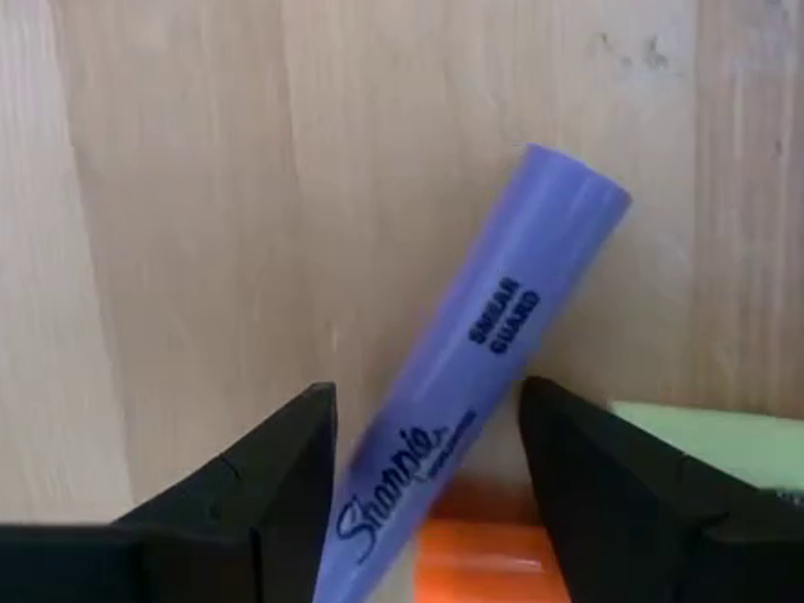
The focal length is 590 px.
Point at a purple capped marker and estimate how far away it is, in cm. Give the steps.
Position in the image: (466, 401)
Endpoints: (402, 369), (486, 418)
Apparent size = sqrt((486 - 402)**2 + (418 - 369)**2) = 97 px
Physical size ~ 1.6 cm
Depth = focal length * physical size / apparent size = 590 * 1.6 / 97 = 9.7 cm
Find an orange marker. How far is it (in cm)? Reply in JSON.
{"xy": [485, 560], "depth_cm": 10.3}
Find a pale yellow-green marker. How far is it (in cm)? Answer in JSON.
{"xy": [779, 468], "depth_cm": 9.0}
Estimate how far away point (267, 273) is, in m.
0.113
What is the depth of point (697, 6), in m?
0.090
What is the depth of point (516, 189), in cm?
9.1
